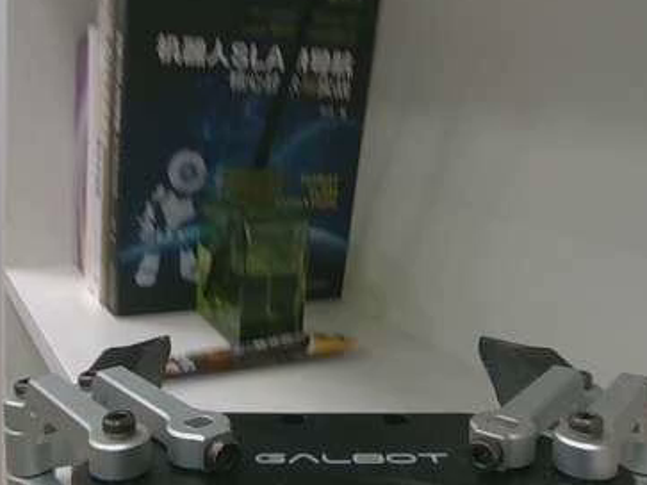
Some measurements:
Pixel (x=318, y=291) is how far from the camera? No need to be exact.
0.61 m.

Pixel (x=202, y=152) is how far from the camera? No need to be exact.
0.54 m.

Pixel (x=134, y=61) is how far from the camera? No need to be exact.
0.50 m.

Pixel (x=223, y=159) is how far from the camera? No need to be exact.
0.55 m.

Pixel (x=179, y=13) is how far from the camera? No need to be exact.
0.50 m.

